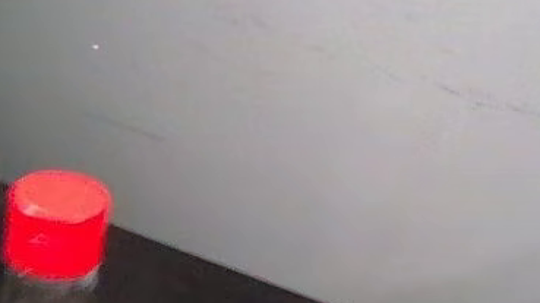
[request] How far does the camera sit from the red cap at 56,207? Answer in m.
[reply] 0.166 metres.
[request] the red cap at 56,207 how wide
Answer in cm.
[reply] 2.8 centimetres.
